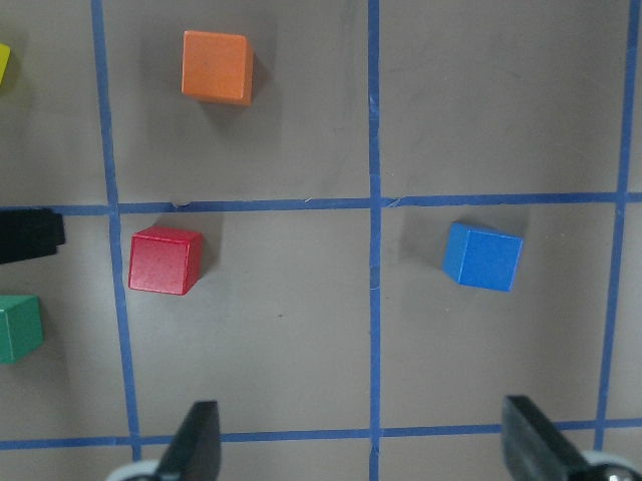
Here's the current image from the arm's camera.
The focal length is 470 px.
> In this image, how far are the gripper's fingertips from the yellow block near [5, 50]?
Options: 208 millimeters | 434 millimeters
434 millimeters
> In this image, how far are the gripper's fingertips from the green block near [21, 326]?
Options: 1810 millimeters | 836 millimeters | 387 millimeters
387 millimeters
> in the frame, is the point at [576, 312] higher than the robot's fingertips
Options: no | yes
yes
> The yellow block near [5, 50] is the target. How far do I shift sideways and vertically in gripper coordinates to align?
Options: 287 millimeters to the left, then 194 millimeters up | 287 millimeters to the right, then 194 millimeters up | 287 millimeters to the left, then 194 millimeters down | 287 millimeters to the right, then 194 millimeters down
287 millimeters to the left, then 194 millimeters up
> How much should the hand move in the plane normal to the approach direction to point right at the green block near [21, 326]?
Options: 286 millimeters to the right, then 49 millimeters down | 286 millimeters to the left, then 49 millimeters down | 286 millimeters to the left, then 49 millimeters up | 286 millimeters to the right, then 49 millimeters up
286 millimeters to the left, then 49 millimeters down
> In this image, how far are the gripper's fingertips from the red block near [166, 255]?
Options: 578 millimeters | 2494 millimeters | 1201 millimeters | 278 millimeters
278 millimeters
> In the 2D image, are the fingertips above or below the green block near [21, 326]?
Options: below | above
below
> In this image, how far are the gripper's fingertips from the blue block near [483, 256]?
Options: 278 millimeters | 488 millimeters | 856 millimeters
278 millimeters
